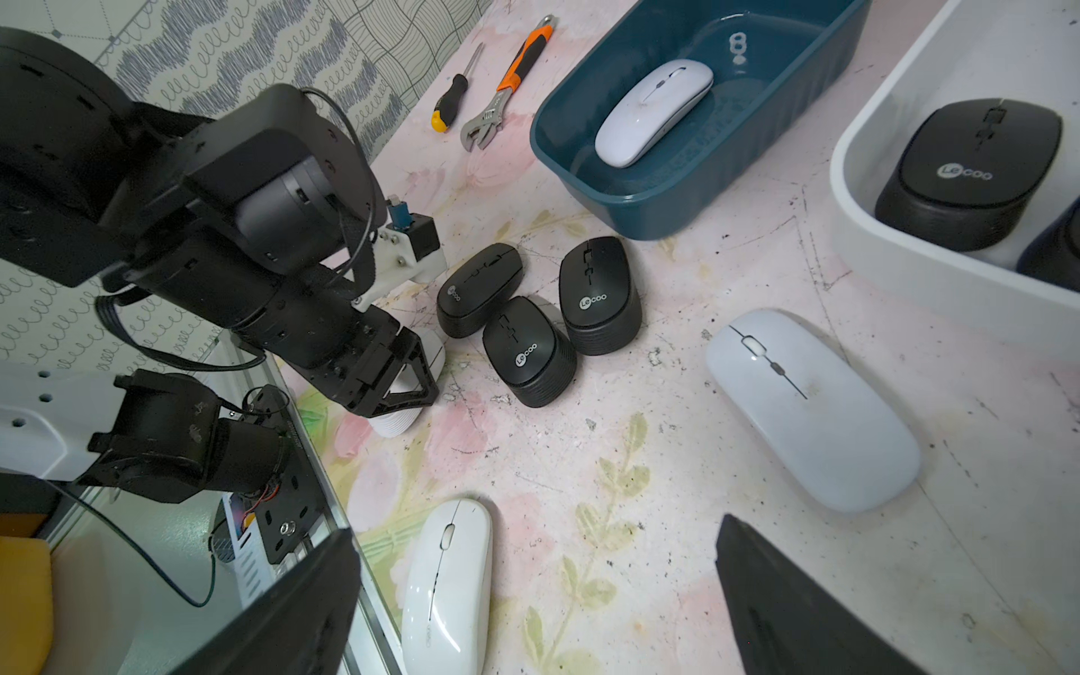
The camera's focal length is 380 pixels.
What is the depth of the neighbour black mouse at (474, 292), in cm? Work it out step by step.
Physical size ≈ 9.5 cm
Edge pixels: (441, 326), (516, 251)
Apparent size = sqrt((516 - 441)^2 + (326 - 251)^2) = 106 px
Depth = focal length * physical size / apparent size = 380 * 9.5 / 106 = 34.1 cm
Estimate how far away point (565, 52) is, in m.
0.46
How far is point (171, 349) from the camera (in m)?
0.56
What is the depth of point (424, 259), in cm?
31.1
